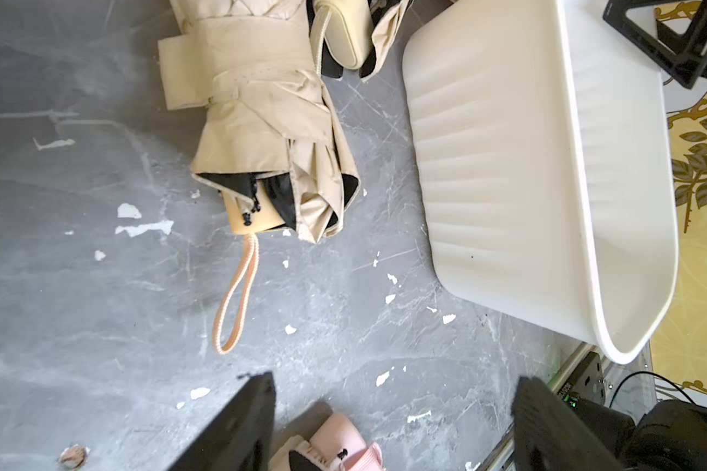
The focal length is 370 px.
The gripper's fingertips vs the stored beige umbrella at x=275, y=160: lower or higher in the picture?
Lower
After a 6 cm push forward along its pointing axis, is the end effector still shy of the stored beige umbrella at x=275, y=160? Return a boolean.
True
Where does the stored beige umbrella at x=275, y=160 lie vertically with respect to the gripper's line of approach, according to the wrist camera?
2.5 cm up
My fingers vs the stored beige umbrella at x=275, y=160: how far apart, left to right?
5.1 cm to the left
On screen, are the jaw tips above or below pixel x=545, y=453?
Above
